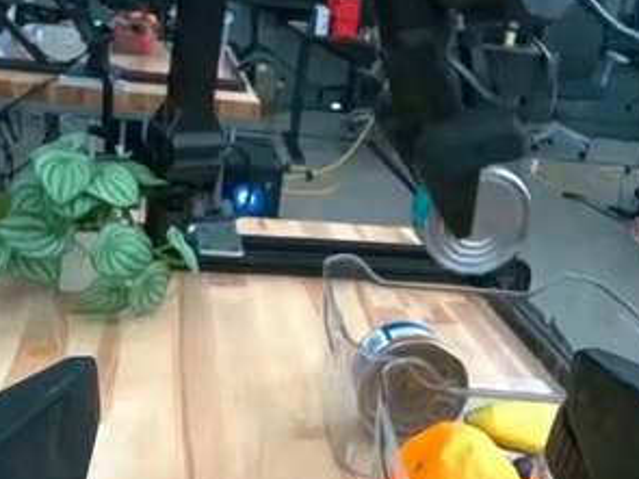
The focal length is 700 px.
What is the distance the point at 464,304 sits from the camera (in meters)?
0.795

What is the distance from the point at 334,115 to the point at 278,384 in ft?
14.572

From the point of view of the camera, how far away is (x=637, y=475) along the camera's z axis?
0.091 meters

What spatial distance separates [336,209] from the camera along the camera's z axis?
346.9 centimetres

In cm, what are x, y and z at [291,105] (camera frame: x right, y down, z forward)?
(-19.4, -88.5, 472.7)

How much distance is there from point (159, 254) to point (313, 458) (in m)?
0.271

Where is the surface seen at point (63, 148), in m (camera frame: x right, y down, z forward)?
(-0.247, -0.088, 0.673)

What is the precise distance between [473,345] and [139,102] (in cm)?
117.5

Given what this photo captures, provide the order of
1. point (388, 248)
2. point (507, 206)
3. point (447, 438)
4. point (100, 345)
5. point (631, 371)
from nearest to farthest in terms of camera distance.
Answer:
point (631, 371) → point (447, 438) → point (507, 206) → point (100, 345) → point (388, 248)

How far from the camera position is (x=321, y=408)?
22.76 inches

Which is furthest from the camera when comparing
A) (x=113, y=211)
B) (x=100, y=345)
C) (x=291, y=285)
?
(x=291, y=285)

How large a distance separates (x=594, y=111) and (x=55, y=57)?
409.0 centimetres

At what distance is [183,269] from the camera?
795 millimetres

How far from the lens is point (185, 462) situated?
490 millimetres

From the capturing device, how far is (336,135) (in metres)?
4.966

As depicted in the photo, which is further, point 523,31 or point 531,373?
point 531,373

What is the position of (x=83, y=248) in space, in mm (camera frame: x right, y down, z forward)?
(-223, 8, 654)

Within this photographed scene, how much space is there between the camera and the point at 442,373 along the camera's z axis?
1.661 ft

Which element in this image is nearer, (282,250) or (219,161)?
(219,161)

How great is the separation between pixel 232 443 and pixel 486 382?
0.251 metres

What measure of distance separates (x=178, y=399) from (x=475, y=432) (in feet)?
0.841

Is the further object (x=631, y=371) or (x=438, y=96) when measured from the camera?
(x=438, y=96)

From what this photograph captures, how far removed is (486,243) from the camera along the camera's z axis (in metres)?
0.519
